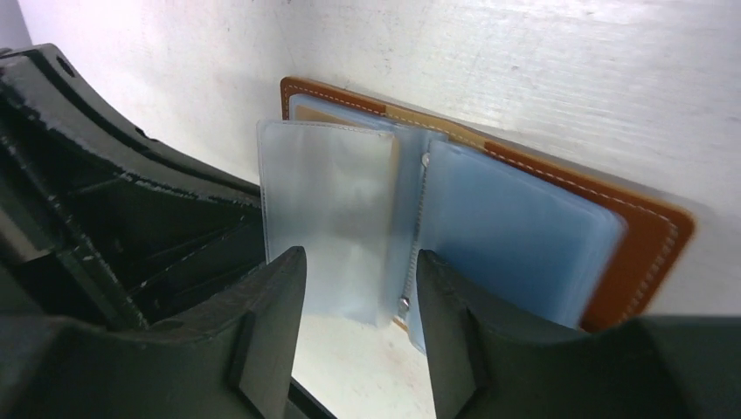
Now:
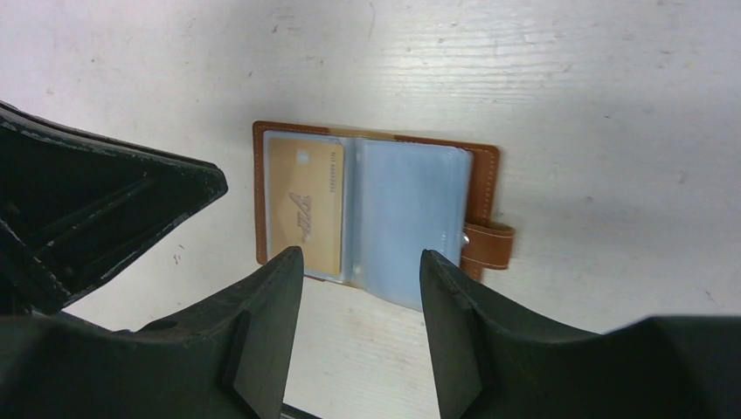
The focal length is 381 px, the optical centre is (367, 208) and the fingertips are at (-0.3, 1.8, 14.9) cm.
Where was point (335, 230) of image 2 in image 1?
[377, 253]
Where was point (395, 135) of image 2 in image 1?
[486, 142]
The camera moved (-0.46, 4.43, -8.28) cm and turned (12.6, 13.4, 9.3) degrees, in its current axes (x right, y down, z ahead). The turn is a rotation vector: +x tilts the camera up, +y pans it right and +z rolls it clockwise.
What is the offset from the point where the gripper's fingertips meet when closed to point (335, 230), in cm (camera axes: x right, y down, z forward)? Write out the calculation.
In image 1: (377, 253)
Lens distortion: small
With the camera's turn undone = (377, 253) rotated by (-12.6, -13.4, -9.3) degrees = (300, 349)
Shift in y = 349 - 230 = 119 px
Pixels from centre = 349 - 208 = 141 px
Depth = (focal length * move down - pixels from centre * move ahead) / shift = (381 * 4.43 - 141 * (-8.28)) / 119 = (1687.83 - (-1167.48)) / 119 = 2855.31 / 119 = 24.0 cm
Right of the camera = (x - centre x) * depth / focal length = (335 - 367) * 24.0 / 381 = -2.0 cm
Down from the camera = (y - centre y) * depth / focal length = (230 - 208) * 24.0 / 381 = 1.4 cm
From the fingertips = (right, down, depth) - fingertips = (-2.0, 1.4, 24.0) - (-0.3, 1.8, 14.9) = (-1.7, -0.4, 9.1) cm
Between the fingers? no
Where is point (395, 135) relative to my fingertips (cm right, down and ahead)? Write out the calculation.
In image 1: (486, 142)
Lens distortion: small
With the camera's turn undone = (486, 142) rotated by (-12.6, -13.4, -9.3) degrees = (387, 217)
Shift in y = 217 - 135 = 82 px
Pixels from centre = 217 - 208 = 9 px
Depth = (focal length * move down - pixels from centre * move ahead) / shift = (381 * 4.43 - 9 * (-8.28)) / 82 = (1687.83 - (-74.52)) / 82 = 1762.35 / 82 = 21.5 cm
Right of the camera = (x - centre x) * depth / focal length = (395 - 367) * 21.5 / 381 = 1.6 cm
Down from the camera = (y - centre y) * depth / focal length = (135 - 208) * 21.5 / 381 = -4.1 cm
From the fingertips = (right, down, depth) - fingertips = (1.6, -4.1, 21.5) - (-0.3, 1.8, 14.9) = (1.9, -5.9, 6.6) cm
Between the fingers? no
